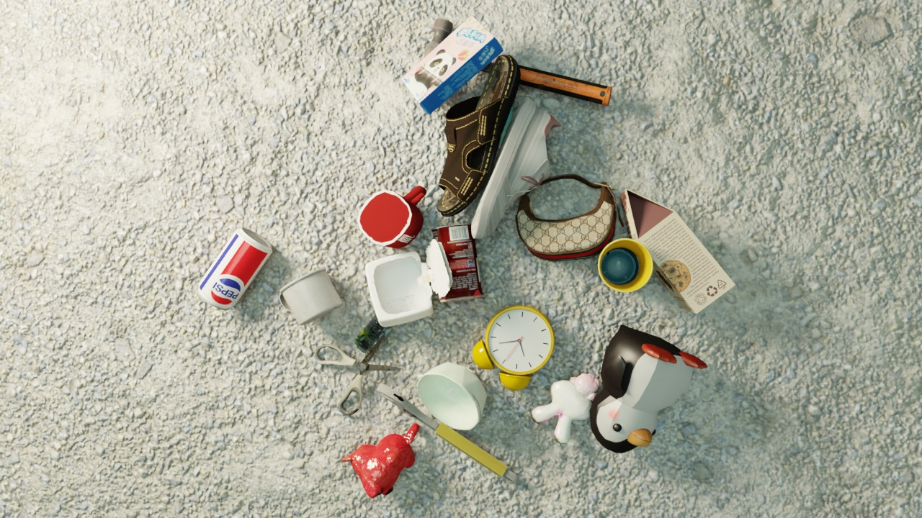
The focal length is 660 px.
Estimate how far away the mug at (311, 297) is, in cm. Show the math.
Opposite edges: (283, 306), (332, 281)
True size across the view ≈ 9.1 cm
Apparent size = √((332 − 283)² + (306 − 281)²) = 55 px
Depth = focal length × true size ÷ apparent size = 660 × 9.1 ÷ 55 = 109.2 cm
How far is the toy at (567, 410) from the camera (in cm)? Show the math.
Opposite edges: (599, 381), (554, 434)
True size across the view ≈ 11.1 cm
Apparent size = √((599 − 554)² + (434 − 381)²) = 70 px
Depth = focal length × true size ÷ apparent size = 660 × 11.1 ÷ 70 = 104.7 cm
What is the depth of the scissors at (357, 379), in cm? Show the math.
Opposite edges: (322, 344), (353, 415)
True size across the view ≈ 12.9 cm
Apparent size = √((353 − 322)² + (415 − 344)²) = 77 px
Depth = focal length × true size ÷ apparent size = 660 × 12.9 ÷ 77 = 110.6 cm
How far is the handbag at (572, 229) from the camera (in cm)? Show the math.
Opposite edges: (515, 216), (618, 215)
True size across the view ≈ 16.5 cm
Apparent size = √((618 − 515)² + (216 − 215)²) = 103 px
Depth = focal length × true size ÷ apparent size = 660 × 16.5 ÷ 103 = 105.7 cm
